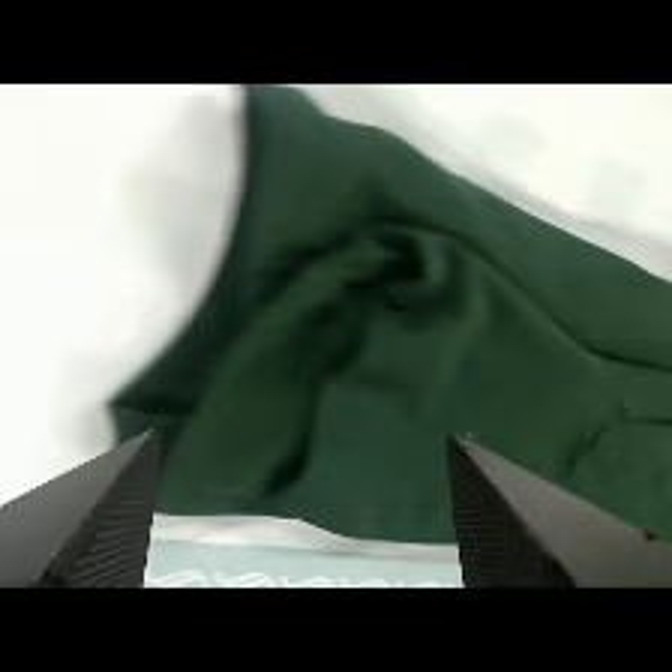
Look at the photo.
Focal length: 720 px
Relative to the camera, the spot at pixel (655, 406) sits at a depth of 0.425 m.
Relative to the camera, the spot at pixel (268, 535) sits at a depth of 0.340 m.
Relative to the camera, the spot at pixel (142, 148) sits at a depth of 0.280 m.
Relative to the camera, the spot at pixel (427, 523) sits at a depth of 0.377 m.
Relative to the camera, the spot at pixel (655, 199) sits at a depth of 0.387 m.
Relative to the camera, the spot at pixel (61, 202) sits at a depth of 0.273 m.
